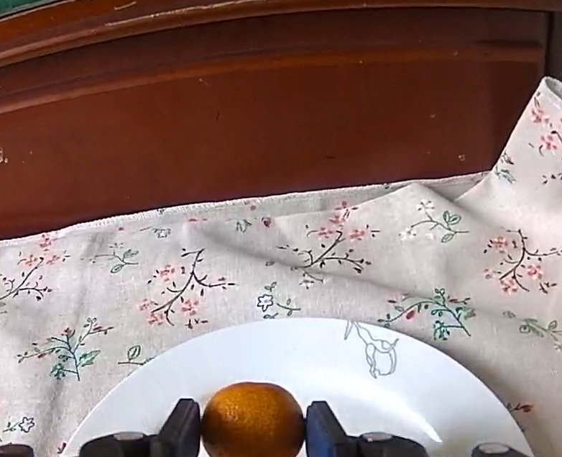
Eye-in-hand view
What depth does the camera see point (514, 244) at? 30.6 cm
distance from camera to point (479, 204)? 33.3 cm
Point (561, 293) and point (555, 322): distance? 2.5 cm
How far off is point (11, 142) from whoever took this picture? 33.5 cm
